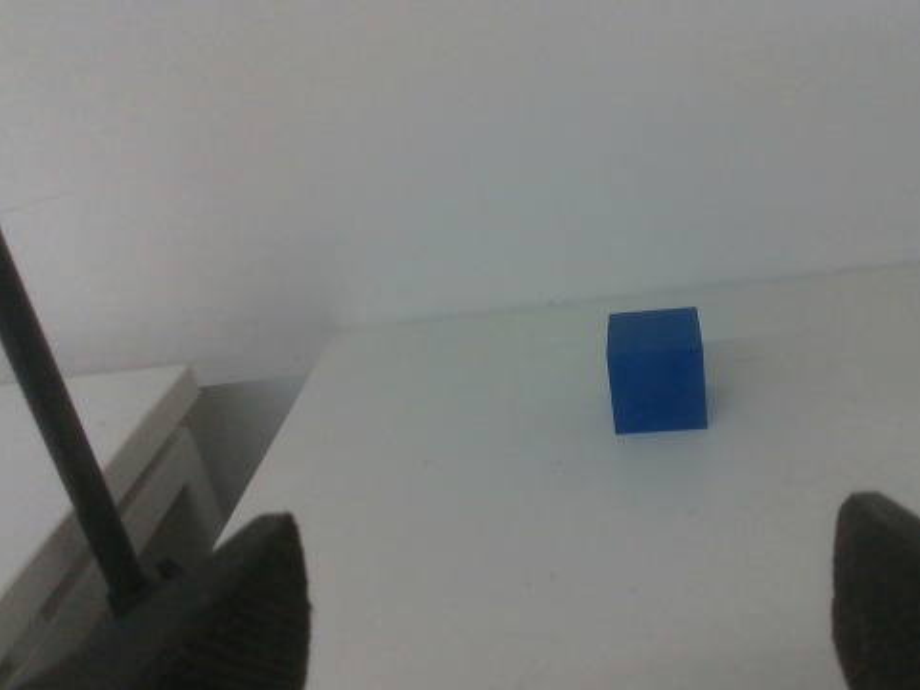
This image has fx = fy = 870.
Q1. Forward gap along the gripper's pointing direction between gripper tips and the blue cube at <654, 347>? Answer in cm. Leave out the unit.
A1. 31.6

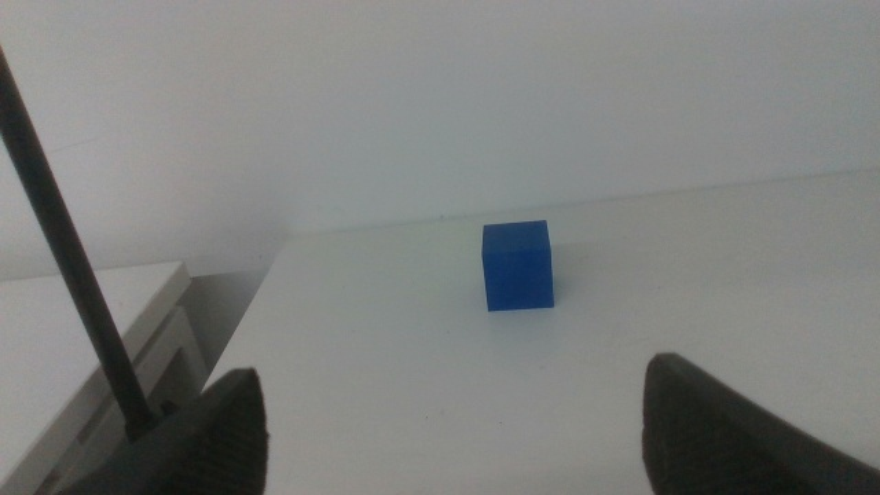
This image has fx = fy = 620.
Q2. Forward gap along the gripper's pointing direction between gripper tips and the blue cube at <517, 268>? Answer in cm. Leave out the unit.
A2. 31.9

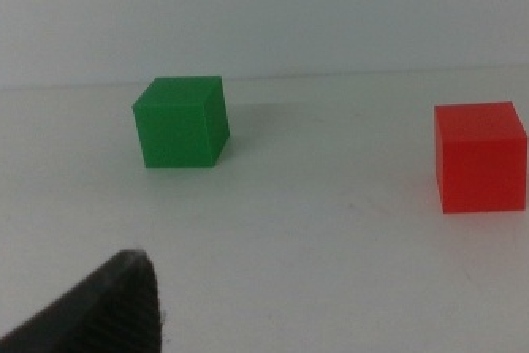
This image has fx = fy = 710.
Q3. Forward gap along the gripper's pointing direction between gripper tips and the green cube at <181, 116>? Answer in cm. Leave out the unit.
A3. 36.7

